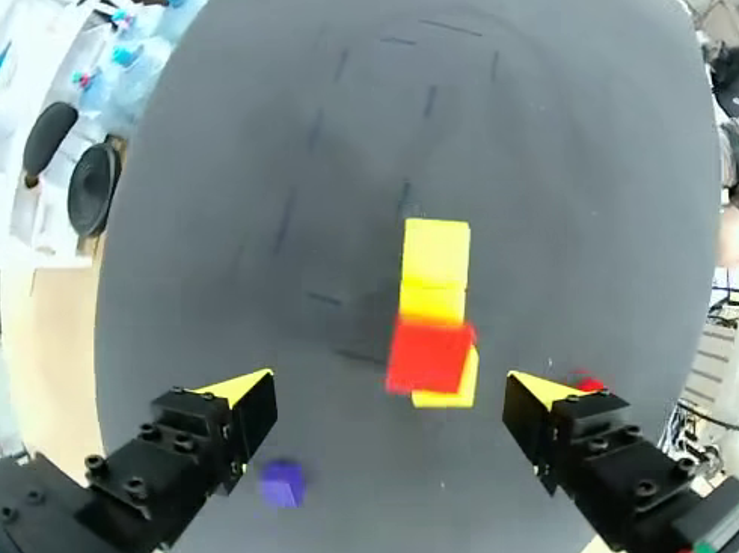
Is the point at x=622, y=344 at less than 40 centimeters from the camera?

Yes.

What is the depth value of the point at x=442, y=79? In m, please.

Around 0.225 meters.

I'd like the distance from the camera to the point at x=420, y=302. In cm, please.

14.8 centimeters, roughly.

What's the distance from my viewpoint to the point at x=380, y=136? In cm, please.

It's roughly 23.3 centimeters from the lens.

